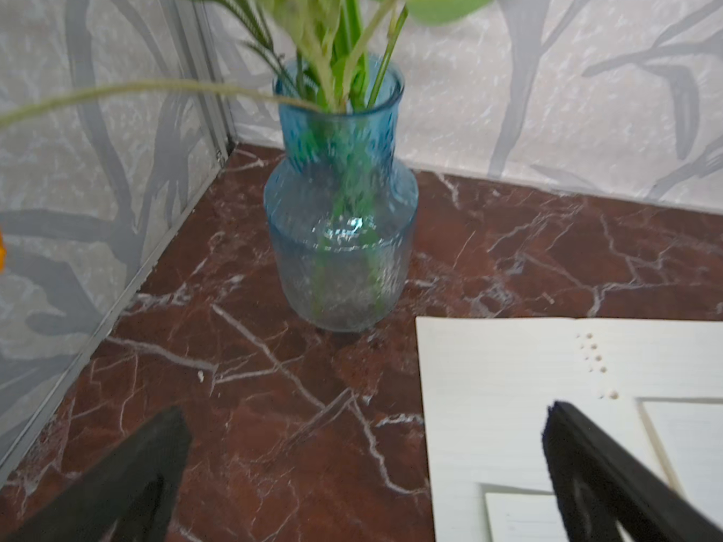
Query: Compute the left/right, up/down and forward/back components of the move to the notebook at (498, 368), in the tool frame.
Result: It's 11.3 cm right, 15.6 cm down and 15.6 cm forward in the gripper's frame.
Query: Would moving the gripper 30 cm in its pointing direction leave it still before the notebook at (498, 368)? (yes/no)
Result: no
